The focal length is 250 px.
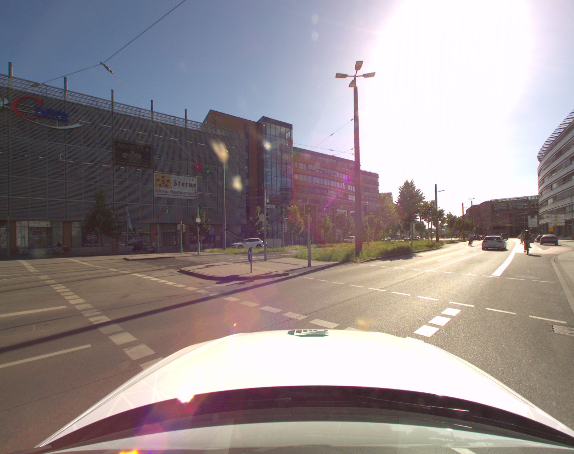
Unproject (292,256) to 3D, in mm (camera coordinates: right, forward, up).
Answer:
(518, 18319, -2222)

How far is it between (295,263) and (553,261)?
1401 centimetres

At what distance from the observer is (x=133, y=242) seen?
1667 inches

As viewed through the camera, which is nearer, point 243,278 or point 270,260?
point 243,278

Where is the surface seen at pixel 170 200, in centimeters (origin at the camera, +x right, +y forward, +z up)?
(-2012, 4483, 455)

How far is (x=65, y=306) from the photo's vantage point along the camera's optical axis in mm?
5861

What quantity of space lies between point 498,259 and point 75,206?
50.2 meters

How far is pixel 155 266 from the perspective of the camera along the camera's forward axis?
14.4 meters

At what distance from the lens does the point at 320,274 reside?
9878mm

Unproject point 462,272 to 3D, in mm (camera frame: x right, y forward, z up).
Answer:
(7200, 9562, -1823)

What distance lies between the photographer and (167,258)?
818 inches

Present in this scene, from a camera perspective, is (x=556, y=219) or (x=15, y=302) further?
(x=556, y=219)

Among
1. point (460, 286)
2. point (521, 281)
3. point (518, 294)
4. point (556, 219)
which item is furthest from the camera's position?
point (556, 219)

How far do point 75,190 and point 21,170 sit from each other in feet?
19.0

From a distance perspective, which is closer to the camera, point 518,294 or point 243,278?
point 518,294

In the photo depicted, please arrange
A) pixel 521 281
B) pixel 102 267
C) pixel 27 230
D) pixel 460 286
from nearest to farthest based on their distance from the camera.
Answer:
1. pixel 460 286
2. pixel 521 281
3. pixel 102 267
4. pixel 27 230

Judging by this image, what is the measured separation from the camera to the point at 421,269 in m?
10.4

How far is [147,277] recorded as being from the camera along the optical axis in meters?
10.1

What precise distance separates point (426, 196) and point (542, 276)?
15919 millimetres

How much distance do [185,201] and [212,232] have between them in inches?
284

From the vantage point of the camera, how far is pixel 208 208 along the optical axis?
157 ft

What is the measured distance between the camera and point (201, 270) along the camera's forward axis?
10.7 metres

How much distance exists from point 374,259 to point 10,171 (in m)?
47.5
